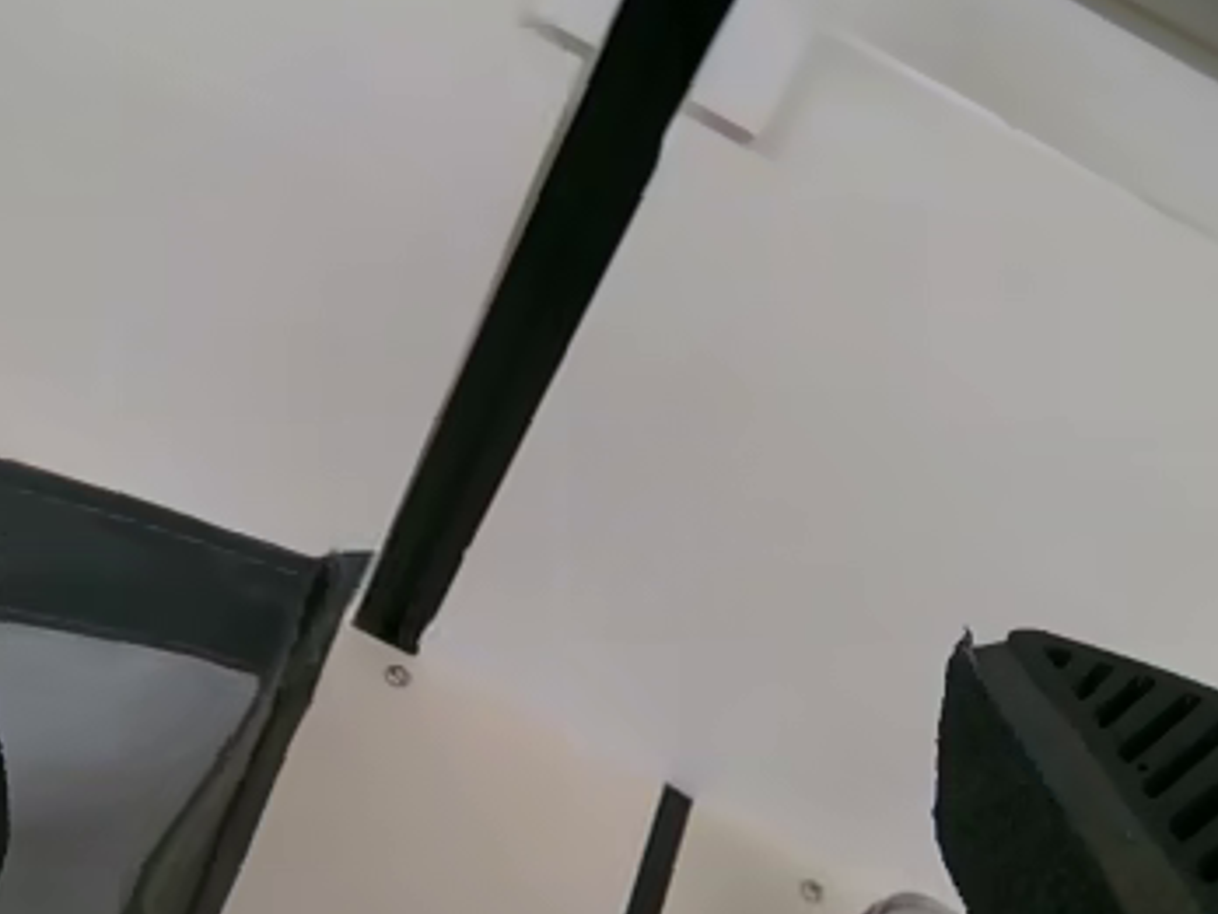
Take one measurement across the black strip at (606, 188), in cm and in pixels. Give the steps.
True span ≈ 3.9 cm
Opposite edges: (549, 161), (638, 203)
Span in the image = √((638 - 549)² + (203 - 161)²) = 98 px
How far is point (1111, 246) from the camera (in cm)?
51.7
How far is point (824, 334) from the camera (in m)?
0.571
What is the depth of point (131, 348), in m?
0.683
